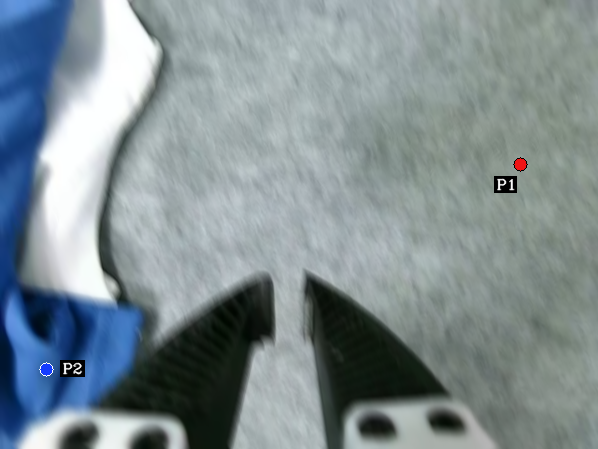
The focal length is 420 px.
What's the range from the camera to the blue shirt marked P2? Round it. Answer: Looks like 0.16 meters.
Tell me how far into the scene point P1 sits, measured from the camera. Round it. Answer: I'd estimate 0.18 meters.
